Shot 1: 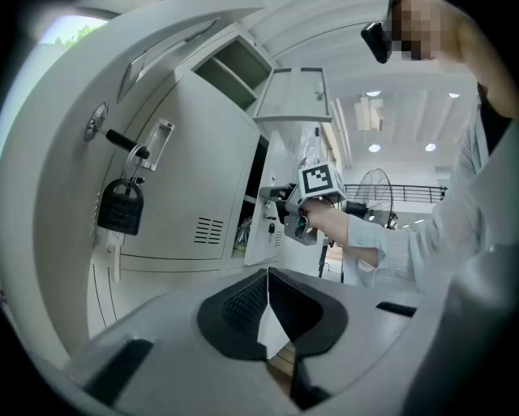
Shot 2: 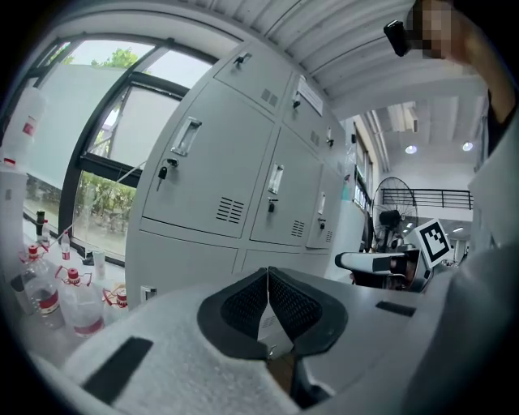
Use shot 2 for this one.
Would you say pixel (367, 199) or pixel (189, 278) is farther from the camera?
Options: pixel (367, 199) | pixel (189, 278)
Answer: pixel (367, 199)
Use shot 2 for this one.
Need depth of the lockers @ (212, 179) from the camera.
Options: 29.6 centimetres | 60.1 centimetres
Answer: 29.6 centimetres
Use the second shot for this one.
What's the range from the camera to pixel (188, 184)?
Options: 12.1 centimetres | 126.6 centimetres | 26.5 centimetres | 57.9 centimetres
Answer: 26.5 centimetres
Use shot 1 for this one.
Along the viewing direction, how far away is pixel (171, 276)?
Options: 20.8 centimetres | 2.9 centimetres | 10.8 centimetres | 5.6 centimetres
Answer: 20.8 centimetres
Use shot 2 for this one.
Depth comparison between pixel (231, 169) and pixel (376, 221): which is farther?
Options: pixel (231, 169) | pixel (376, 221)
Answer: pixel (376, 221)
